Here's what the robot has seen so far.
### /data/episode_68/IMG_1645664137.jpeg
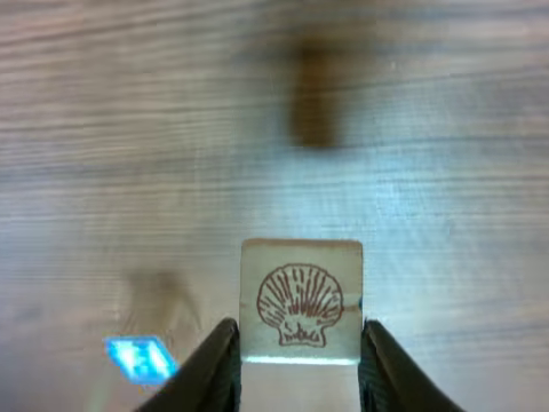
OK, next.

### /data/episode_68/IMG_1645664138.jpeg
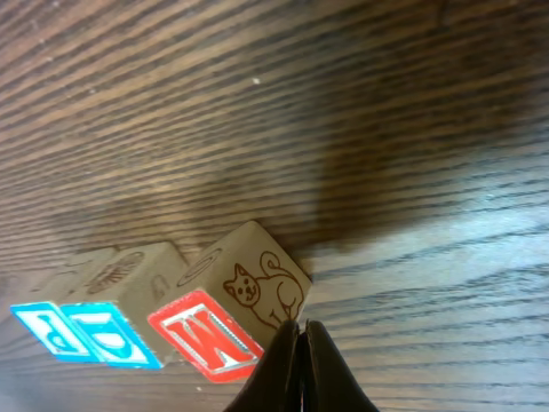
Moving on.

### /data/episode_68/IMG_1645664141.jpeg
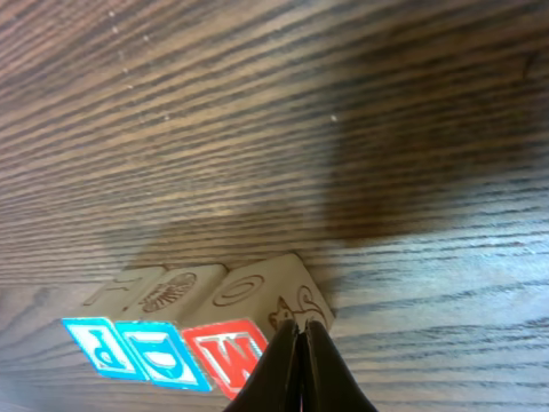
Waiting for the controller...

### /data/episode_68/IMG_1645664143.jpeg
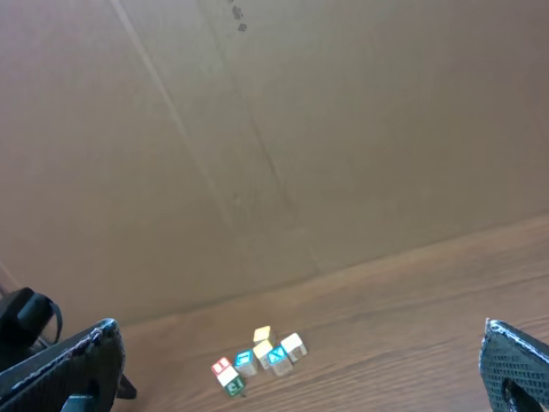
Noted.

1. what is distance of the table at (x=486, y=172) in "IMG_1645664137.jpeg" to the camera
Looks like 13.3 centimeters.
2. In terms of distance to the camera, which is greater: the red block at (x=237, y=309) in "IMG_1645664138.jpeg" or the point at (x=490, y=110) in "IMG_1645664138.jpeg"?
Probably the red block at (x=237, y=309) in "IMG_1645664138.jpeg".
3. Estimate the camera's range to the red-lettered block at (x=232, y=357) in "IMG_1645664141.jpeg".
Roughly 10.6 centimeters.
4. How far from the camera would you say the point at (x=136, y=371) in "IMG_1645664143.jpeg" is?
I'd estimate 81.8 centimeters.
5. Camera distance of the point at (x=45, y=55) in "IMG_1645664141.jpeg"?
About 12.6 centimeters.
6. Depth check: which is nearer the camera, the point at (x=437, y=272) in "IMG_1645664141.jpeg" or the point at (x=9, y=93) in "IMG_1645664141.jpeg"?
I'd say the point at (x=437, y=272) in "IMG_1645664141.jpeg".
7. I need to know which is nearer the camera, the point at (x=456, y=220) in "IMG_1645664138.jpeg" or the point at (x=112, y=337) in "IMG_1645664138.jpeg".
The point at (x=456, y=220) in "IMG_1645664138.jpeg", it seems.
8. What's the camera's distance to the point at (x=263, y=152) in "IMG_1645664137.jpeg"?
It's about 14.4 centimeters away.
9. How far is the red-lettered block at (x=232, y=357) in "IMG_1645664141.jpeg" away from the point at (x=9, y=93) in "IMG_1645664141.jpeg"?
Best guess: 12.6 centimeters.
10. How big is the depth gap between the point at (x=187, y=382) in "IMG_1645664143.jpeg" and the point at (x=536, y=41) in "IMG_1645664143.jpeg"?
That's about 14.0 centimeters.
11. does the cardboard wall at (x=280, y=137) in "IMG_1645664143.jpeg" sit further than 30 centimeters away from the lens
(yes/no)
yes
